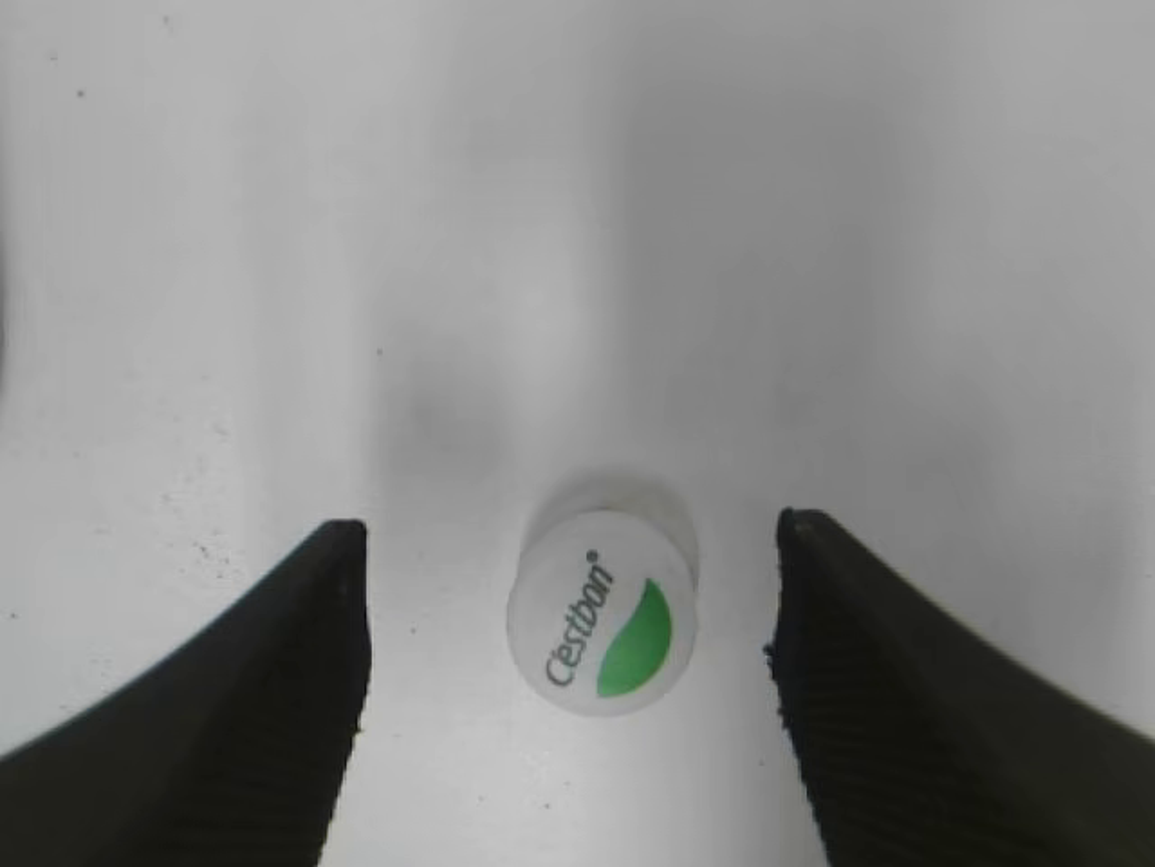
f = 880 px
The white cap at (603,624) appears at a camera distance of 13 centimeters.
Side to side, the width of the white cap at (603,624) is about 3 centimeters.
